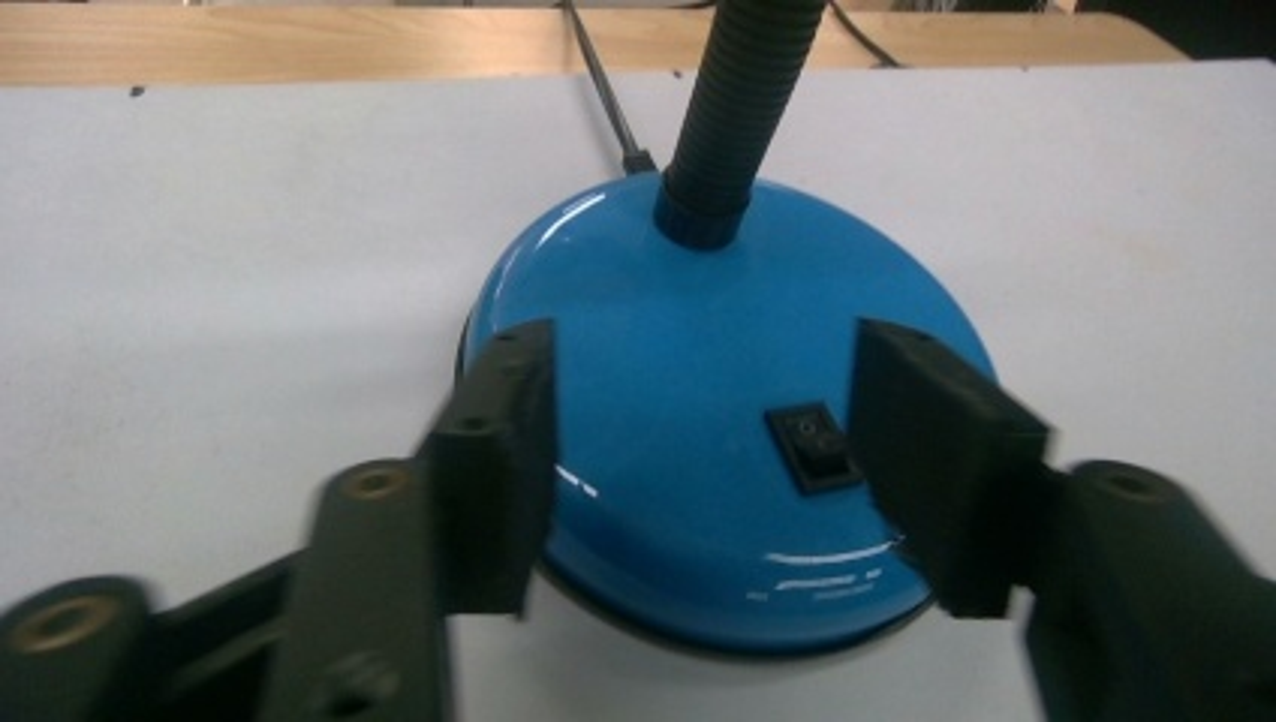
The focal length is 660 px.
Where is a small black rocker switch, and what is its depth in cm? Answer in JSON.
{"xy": [820, 446], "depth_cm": 13.9}
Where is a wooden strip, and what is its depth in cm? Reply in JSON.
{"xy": [302, 37], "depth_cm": 28.2}
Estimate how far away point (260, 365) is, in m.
0.163
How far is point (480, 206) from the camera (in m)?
0.212
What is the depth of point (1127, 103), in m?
0.332
